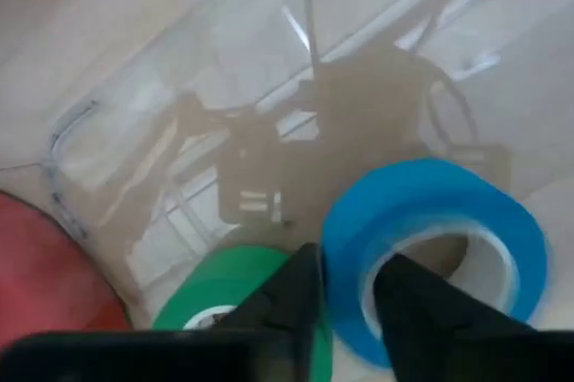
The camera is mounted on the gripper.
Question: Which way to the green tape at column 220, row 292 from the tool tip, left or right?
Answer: left

